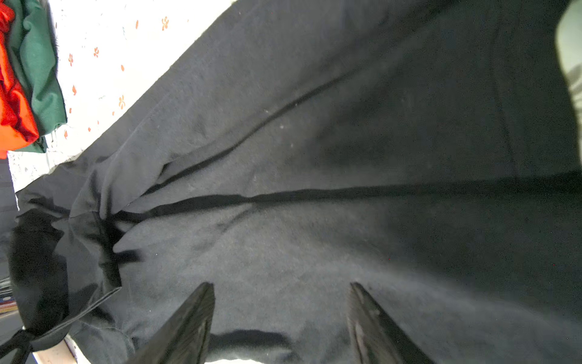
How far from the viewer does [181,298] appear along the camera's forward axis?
21.8 cm

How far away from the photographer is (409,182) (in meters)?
0.12

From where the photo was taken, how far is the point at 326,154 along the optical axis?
0.14 meters

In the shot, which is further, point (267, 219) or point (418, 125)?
point (267, 219)

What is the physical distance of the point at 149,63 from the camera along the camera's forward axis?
21.9 centimetres

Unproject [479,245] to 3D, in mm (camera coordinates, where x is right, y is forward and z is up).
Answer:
(105, 108, -34)

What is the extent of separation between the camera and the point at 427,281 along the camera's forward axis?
120mm

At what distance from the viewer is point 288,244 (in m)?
0.15

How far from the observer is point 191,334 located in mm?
73

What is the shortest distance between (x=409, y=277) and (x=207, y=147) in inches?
6.92

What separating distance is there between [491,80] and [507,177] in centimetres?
4.5

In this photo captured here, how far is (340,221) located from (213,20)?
185 millimetres

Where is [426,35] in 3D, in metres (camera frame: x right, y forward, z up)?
(0.078, 0.110, 0.072)

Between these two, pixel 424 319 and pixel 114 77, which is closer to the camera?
pixel 424 319

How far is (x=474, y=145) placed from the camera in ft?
0.34

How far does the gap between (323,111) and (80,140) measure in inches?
14.68

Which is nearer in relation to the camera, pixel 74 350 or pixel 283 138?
pixel 283 138
